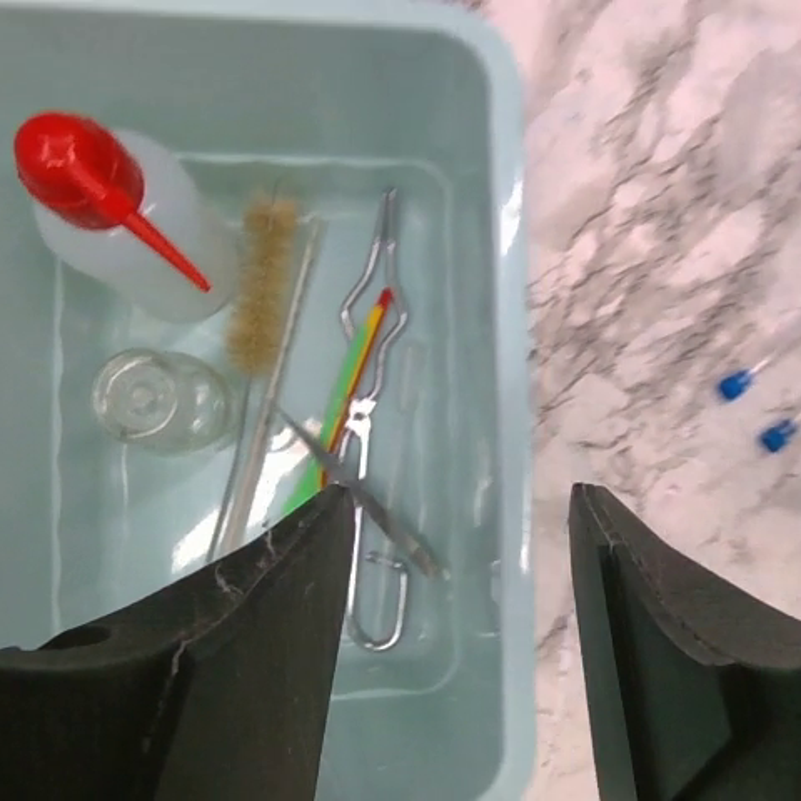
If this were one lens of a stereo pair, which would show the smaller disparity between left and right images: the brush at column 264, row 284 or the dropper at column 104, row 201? the brush
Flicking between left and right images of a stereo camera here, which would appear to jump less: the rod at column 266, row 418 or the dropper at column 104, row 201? the rod
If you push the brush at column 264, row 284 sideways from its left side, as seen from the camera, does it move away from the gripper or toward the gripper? toward the gripper
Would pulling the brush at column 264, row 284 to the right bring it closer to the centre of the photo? yes
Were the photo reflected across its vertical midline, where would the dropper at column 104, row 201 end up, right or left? right
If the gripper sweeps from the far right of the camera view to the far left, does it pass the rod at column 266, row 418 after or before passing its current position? after
